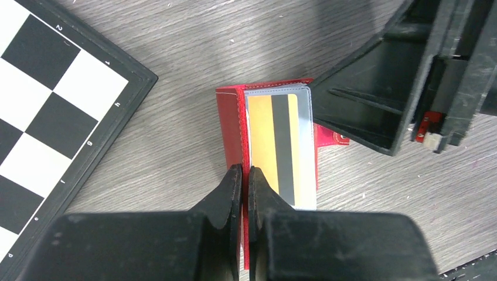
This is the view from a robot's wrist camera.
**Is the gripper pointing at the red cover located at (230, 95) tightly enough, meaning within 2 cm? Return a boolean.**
False

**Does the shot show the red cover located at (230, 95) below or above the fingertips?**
Above

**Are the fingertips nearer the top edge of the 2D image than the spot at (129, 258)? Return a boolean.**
True

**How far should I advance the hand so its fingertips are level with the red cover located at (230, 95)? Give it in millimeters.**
Around 34 mm

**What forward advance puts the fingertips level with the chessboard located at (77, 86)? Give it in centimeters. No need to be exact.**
Around 6 cm

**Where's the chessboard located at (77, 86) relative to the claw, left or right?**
Left

